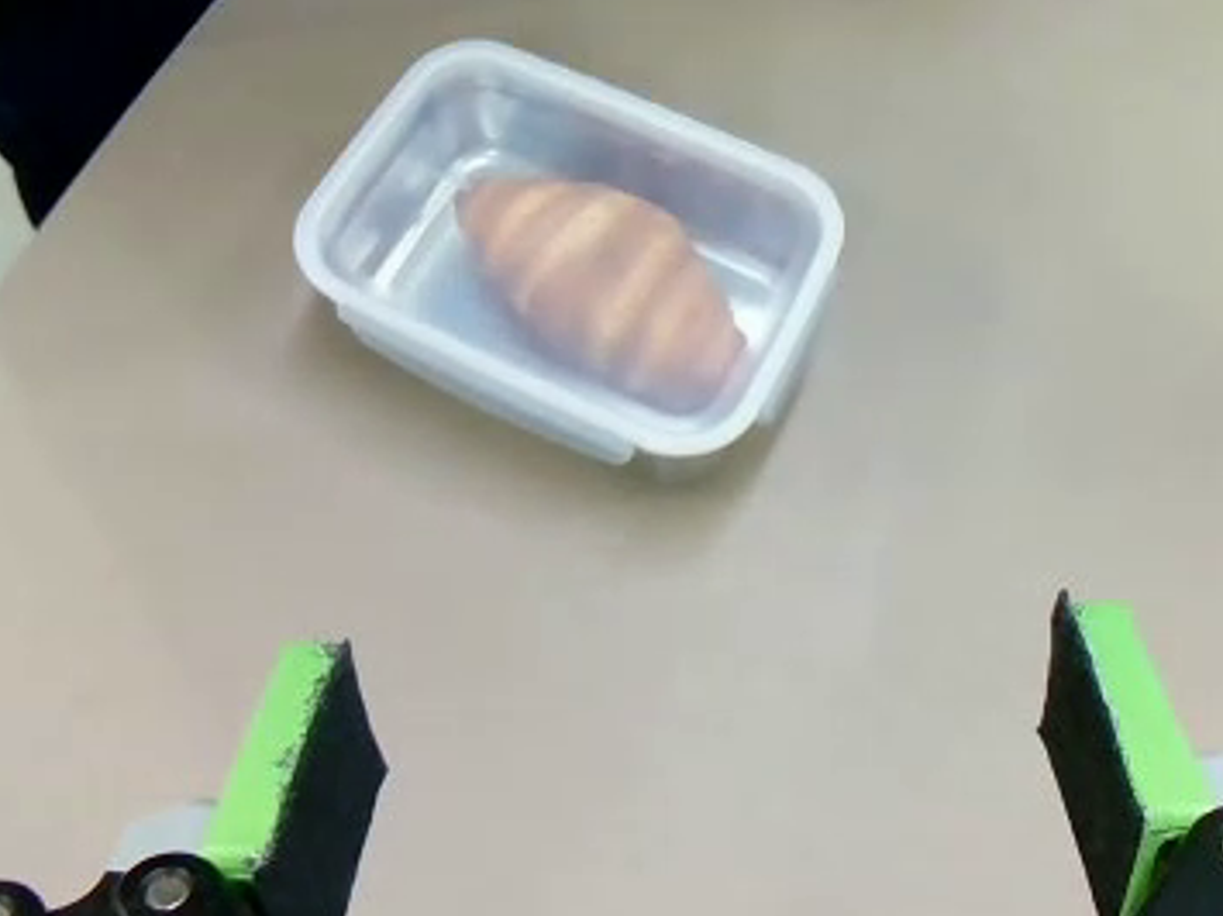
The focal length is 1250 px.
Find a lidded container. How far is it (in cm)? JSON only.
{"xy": [570, 246], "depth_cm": 47.9}
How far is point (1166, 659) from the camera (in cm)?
44.9
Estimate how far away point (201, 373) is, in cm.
49.3
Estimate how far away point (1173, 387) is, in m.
0.510
